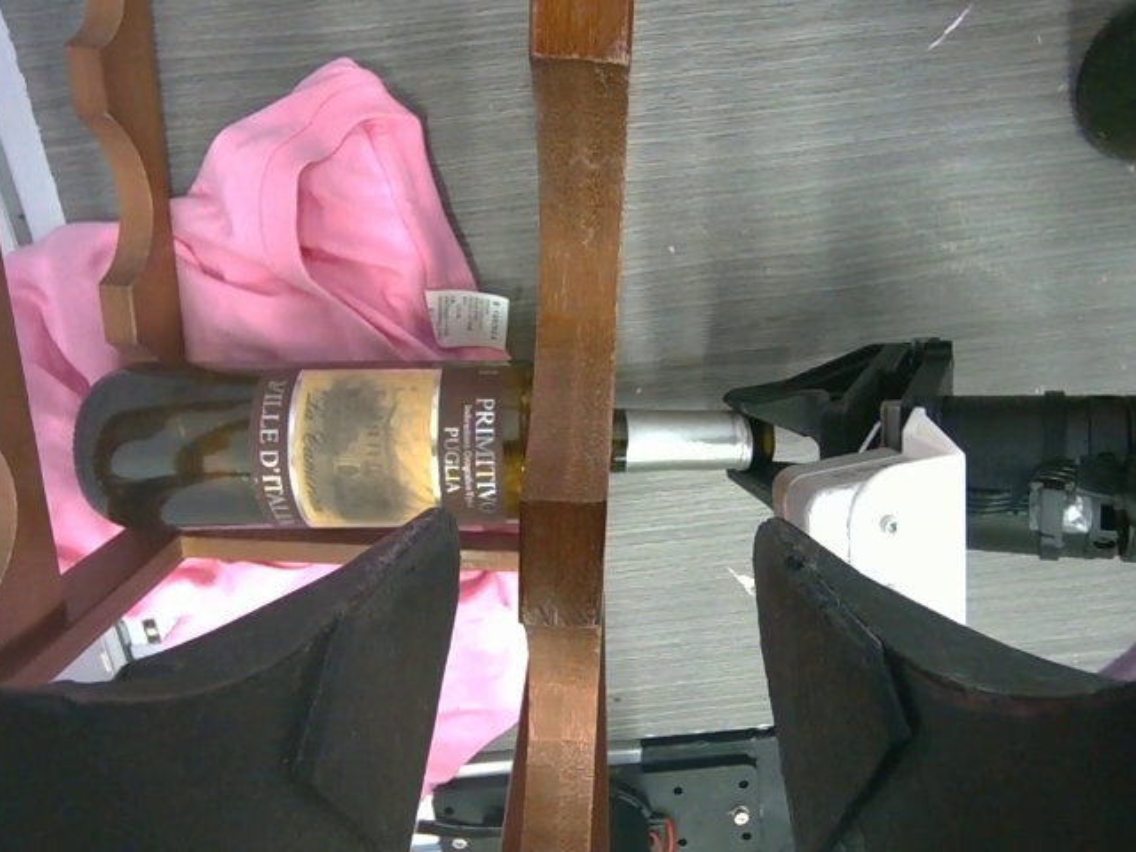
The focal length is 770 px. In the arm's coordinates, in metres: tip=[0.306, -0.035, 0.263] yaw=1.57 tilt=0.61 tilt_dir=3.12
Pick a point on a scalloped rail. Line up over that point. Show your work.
Scalloped rail: at (110, 48)
Where the gripper would land: (602, 522)
Error right in the image: about -0.204 m
Error up in the image: about 0.128 m
Image right, in the arm's axes = (cos(yaw), sin(yaw)) = (cos(1.57), sin(1.57)) = (0.001, 1.000)
Image up, in the arm's axes = (-sin(yaw), cos(yaw)) = (-1.000, 0.001)
Move = error right * image right + error up * image up = -0.204 * (0.001, 1.000) + 0.128 * (-1.000, 0.001) = (-0.128, -0.204) m
Goal = tip + move = (0.306, -0.035) + (-0.128, -0.204) = (0.178, -0.239) m
Length of the move = sqrt((-0.128)^2 + (-0.204)^2) = 0.241 m
Lined up before the move (within 0.02 m)? 0.241 >= 0.02, so no
